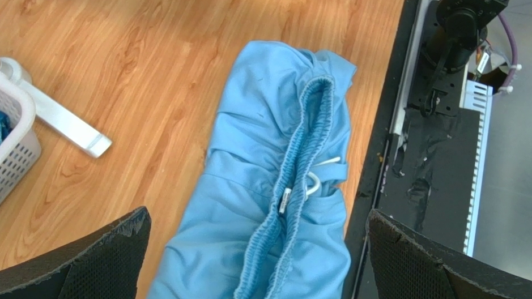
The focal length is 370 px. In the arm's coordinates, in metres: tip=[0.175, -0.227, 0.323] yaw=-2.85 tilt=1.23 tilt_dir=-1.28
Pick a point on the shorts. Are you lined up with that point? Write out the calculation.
Shorts: pixel (266, 220)
Going straight down, the gripper lands at: (257, 273)
Error right in the picture: about 0.011 m
Error up in the picture: about 0.056 m
Picture right, in the arm's axes = (cos(yaw), sin(yaw)) = (cos(-2.85), sin(-2.85)) = (-0.958, -0.287)
Picture up, in the arm's axes = (-sin(yaw), cos(yaw)) = (0.287, -0.958)
Move = error right * picture right + error up * picture up = 0.011 * (-0.958, -0.287) + 0.056 * (0.287, -0.958) = (0.006, -0.057) m
Goal = tip + move = (0.175, -0.227) + (0.006, -0.057) = (0.181, -0.284) m
Length of the move = sqrt(0.006^2 + (-0.057)^2) = 0.057 m
Lined up (within 0.02 m)? 0.057 >= 0.02, so no
